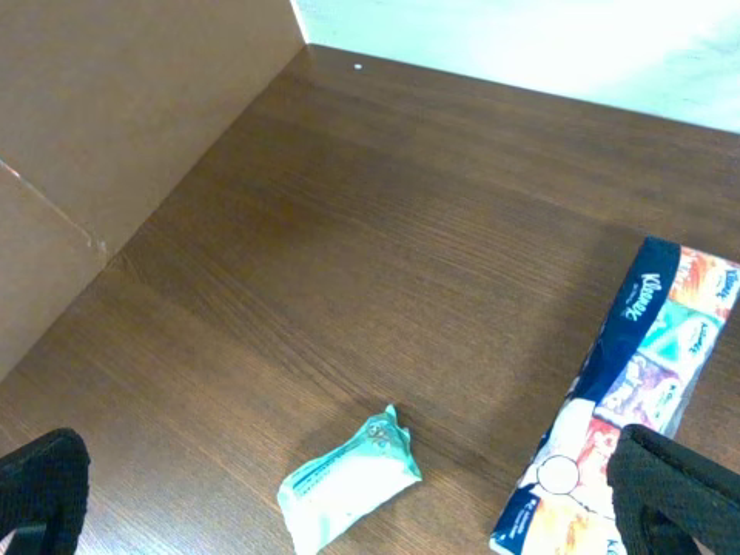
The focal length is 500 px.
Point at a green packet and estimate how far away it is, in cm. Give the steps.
Location: (344, 483)
Edge pixels: (287, 524), (409, 439)
Span in the image = √((409 − 287)² + (524 − 439)²) = 149 px
Physical span ≈ 11.2 cm
Depth = focal length × physical span / span in the image = 500 × 11.2 / 149 = 37.6 cm
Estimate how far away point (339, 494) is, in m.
0.372
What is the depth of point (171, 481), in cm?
44.8
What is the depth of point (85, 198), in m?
0.550
